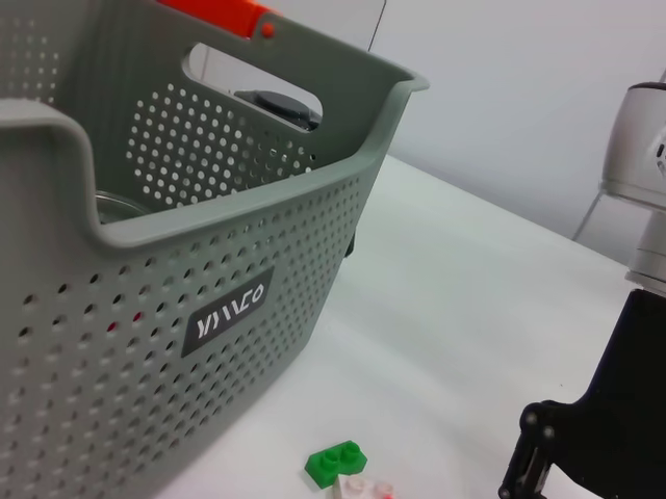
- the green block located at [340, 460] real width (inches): 0.6
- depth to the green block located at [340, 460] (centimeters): 33.7
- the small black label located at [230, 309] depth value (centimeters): 25.5
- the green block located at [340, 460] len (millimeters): 31
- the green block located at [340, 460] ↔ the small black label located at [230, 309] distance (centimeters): 12.9
